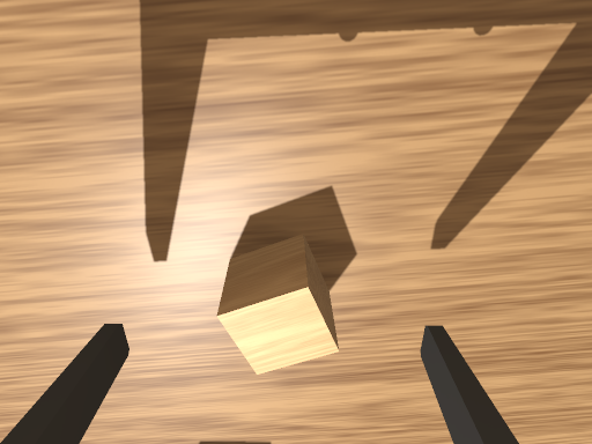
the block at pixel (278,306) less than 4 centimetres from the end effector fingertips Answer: yes
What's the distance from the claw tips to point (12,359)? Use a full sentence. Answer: Right now, point (12,359) is 13.6 centimetres from the gripper tips.
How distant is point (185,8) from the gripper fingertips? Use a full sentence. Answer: Point (185,8) sits 10.5 centimetres from the gripper's fingertips.
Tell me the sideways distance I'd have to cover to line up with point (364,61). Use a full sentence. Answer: Lining my fingers up with point (364,61) takes a sideways move of 2.8 centimetres right.
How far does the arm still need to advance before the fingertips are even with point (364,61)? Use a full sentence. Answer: Measured along the approach axis, the fingertips are short of point (364,61) by 2.6 centimetres.
